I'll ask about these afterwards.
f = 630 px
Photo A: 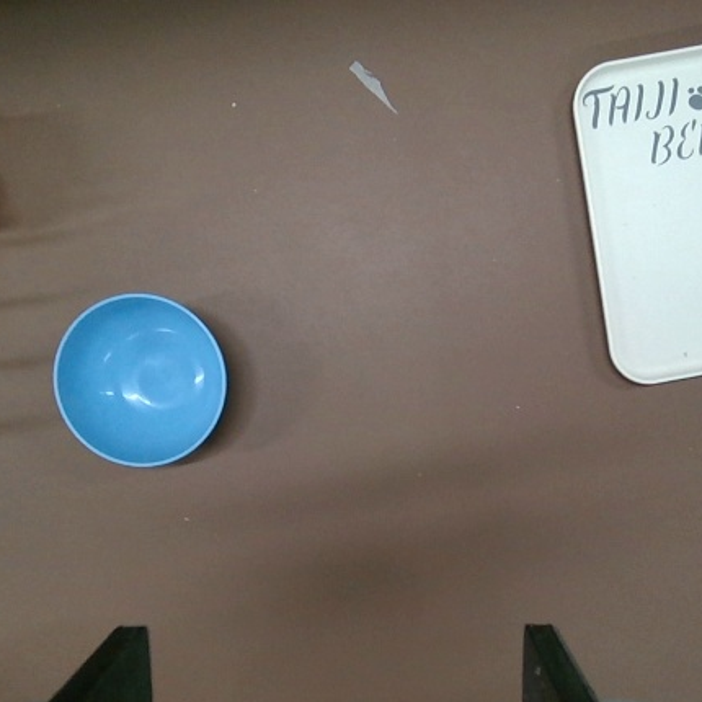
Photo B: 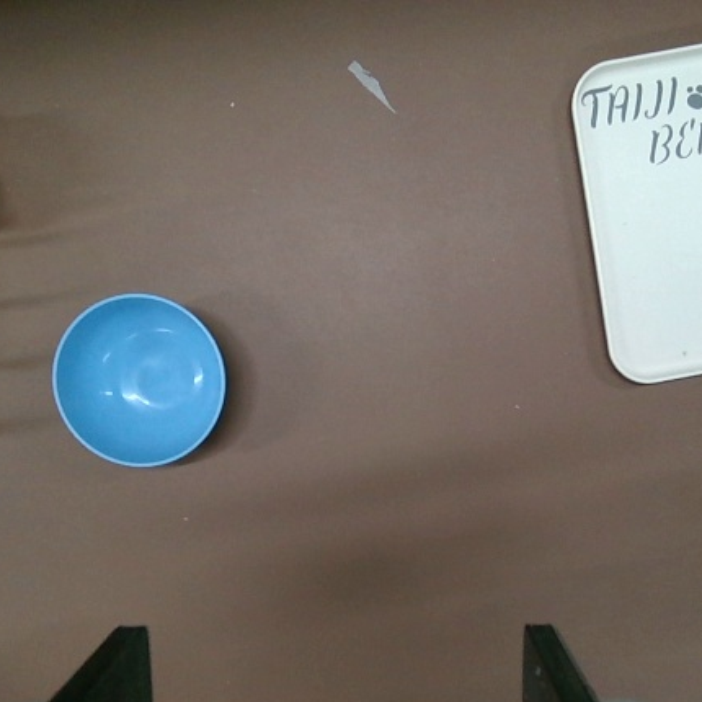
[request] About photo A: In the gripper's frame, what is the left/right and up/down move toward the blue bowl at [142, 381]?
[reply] Left: 18.7 centimeters and up: 4.5 centimeters.
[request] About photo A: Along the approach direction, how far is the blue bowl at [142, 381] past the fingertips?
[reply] Roughly 36.5 centimeters.
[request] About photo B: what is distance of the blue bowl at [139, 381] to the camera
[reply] Roughly 52.4 centimeters.
